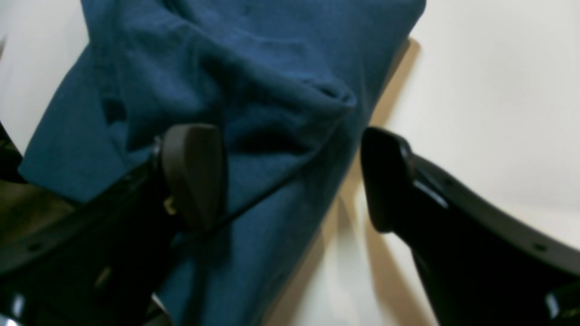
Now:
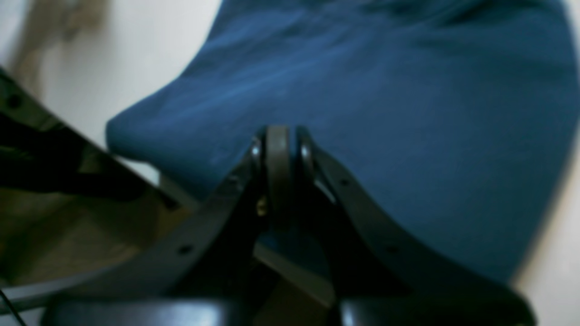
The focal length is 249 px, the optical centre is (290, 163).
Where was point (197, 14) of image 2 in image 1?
hidden
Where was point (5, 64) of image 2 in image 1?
out of view
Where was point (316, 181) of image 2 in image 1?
on the gripper
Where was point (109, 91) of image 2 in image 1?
hidden
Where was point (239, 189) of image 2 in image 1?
on the gripper
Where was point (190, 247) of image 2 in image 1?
on the gripper
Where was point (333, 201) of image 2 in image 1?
on the gripper
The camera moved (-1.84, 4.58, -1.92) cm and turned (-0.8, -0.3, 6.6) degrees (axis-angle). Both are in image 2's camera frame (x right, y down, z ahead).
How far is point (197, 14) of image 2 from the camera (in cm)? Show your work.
Same point in image 1: hidden, so can't triangulate
Depth ≈ 20.6 cm
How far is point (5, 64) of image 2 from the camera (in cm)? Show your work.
Same point in image 1: out of view, so can't triangulate
Depth ≈ 22.4 cm
